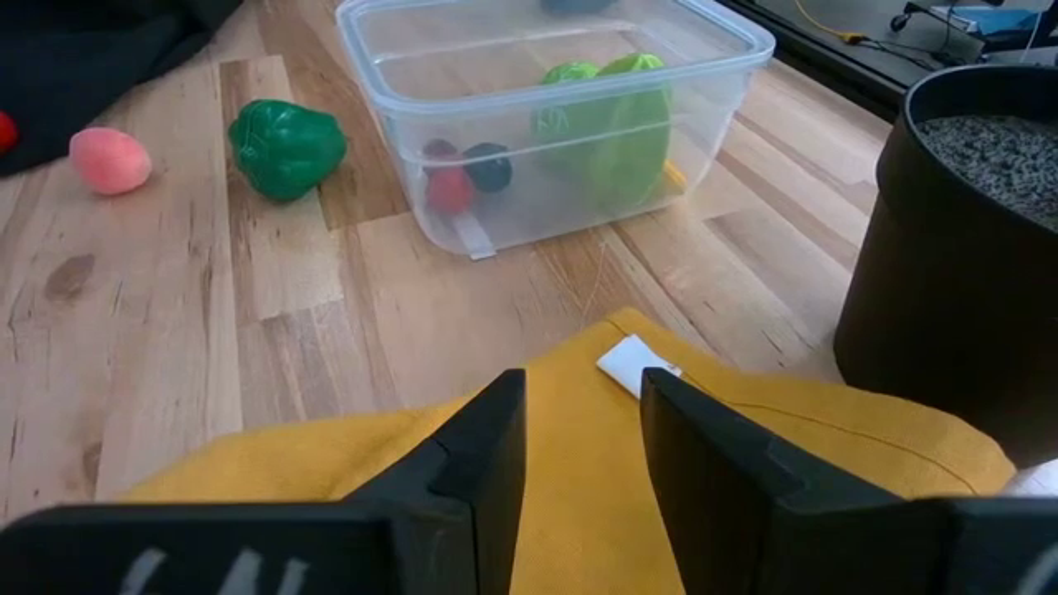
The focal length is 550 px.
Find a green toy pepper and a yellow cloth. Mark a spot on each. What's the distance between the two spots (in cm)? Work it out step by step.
Green toy pepper: at (288, 139), depth ~ 25.6 cm
Yellow cloth: at (592, 542), depth ~ 16.1 cm
Gap in the image plane ~ 19.9 cm
Depth gap = 25.6 - 16.1 = 9.5 cm
Total distance = sqrt(gap in the image plane**2 + depth gap**2) = sqrt(19.9**2 + 9.5**2) = 22.1 cm
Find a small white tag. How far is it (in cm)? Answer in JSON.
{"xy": [630, 356], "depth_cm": 19.5}
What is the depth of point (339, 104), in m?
0.354
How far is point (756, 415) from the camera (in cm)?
17.4
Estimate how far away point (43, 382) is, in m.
0.198
